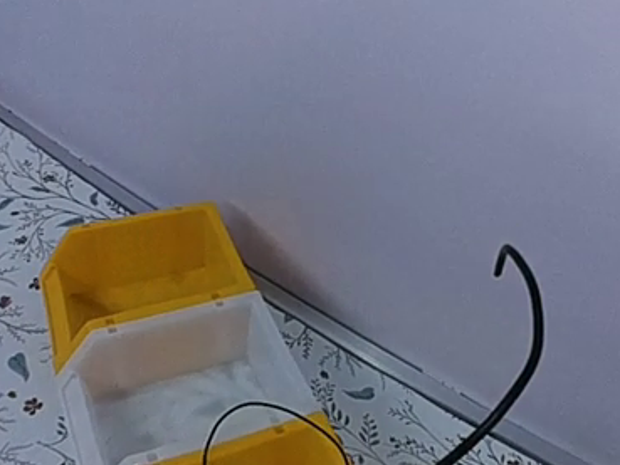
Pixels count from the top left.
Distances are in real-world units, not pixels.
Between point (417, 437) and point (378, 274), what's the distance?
About 148 millimetres apart.
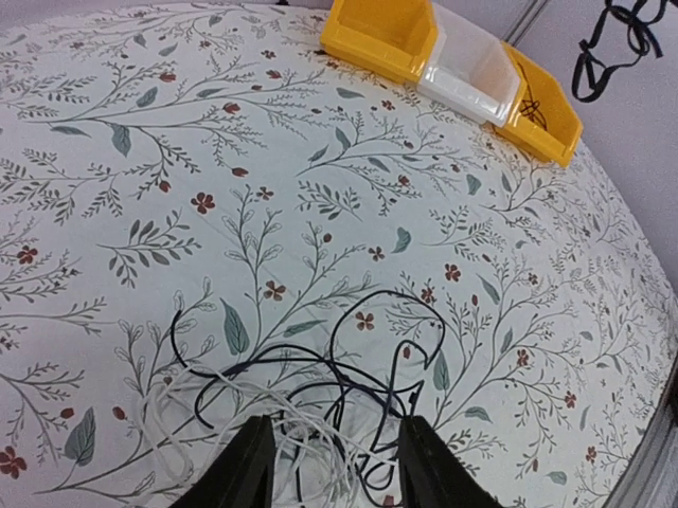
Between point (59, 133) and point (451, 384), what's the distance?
About 353 millimetres apart.
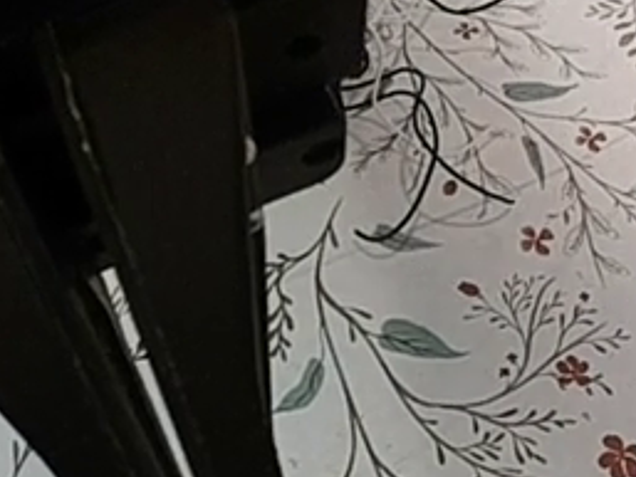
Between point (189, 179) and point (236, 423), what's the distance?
About 27 millimetres apart.
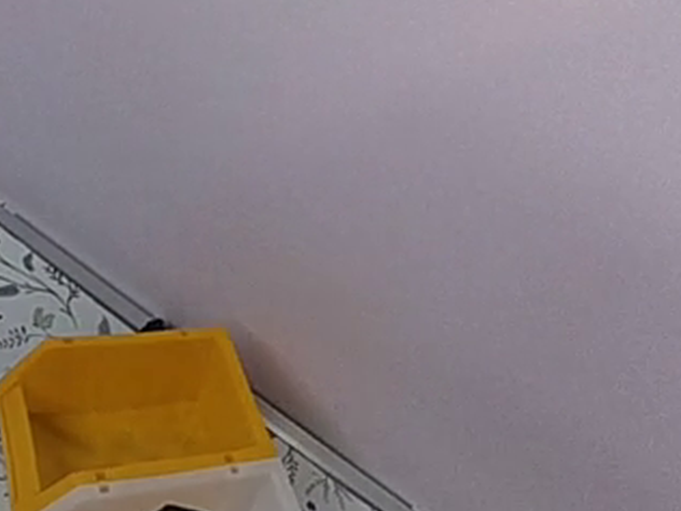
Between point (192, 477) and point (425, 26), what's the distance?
About 316 millimetres apart.
